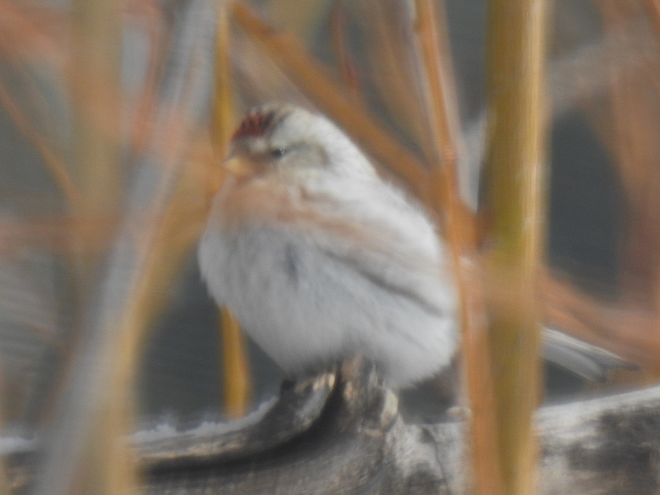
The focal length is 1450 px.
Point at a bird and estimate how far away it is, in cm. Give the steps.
Location: (336, 258)
Endpoints: (224, 166), (604, 377)
Size in the image = √((604 - 224)² + (377 - 166)²) = 435 px
True size ≈ 11.8 cm
Depth = focal length · true size / size in the image = 1450 · 11.8 / 435 = 39.3 cm
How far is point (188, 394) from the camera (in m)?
0.527
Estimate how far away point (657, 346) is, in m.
0.302
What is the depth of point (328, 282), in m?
0.381
